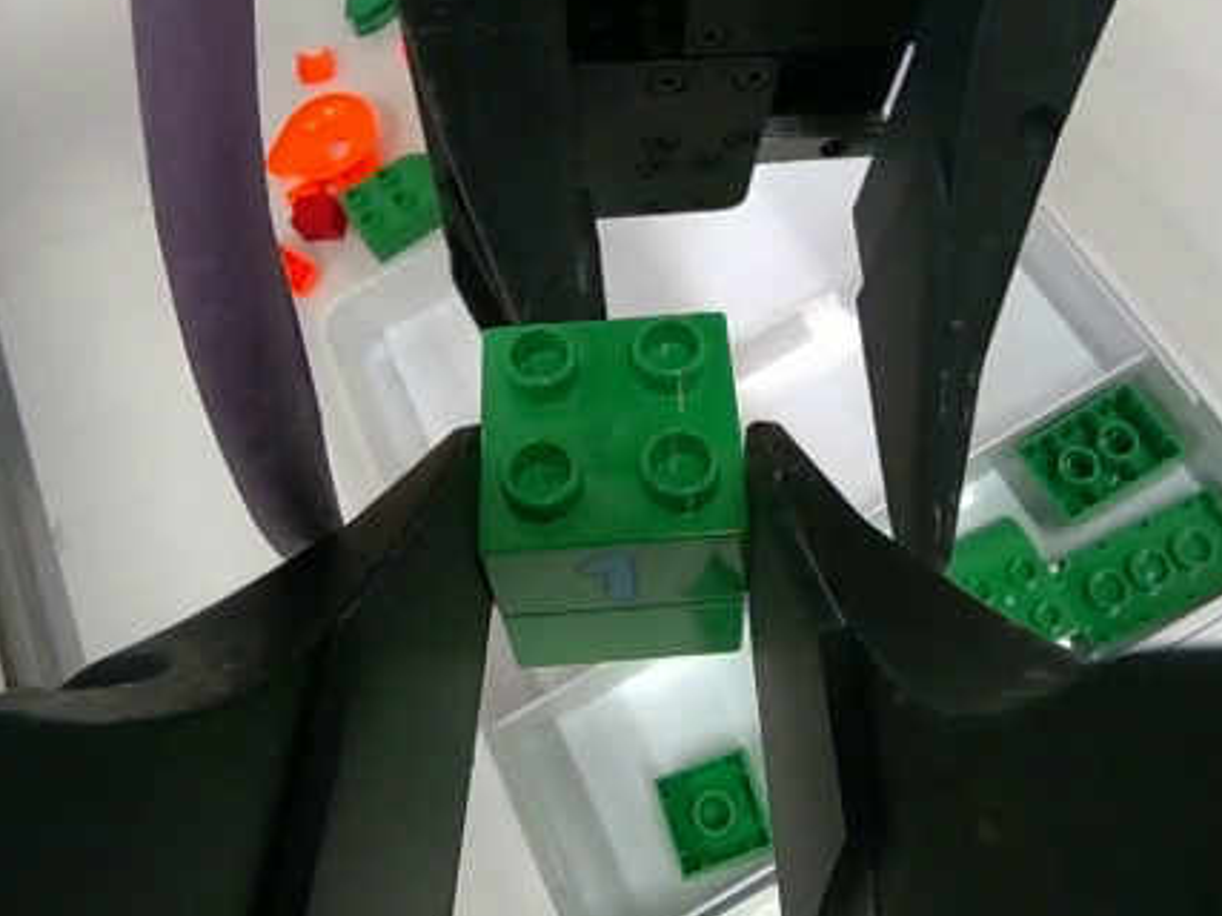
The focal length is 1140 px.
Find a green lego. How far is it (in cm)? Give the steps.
Pixel: (711, 800)
Opposite edges: (696, 765), (732, 861)
Span in the image = sqrt((732 - 696)**2 + (861 - 765)**2) = 103 px
Actual span ~ 3.1 cm
Distance = focal length * actual span / span in the image = 1140 * 3.1 / 103 = 34.3 cm
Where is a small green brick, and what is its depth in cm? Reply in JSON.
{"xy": [1163, 568], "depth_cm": 37.5}
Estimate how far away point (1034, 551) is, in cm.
37.9
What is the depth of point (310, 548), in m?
0.101
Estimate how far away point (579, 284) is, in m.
0.172
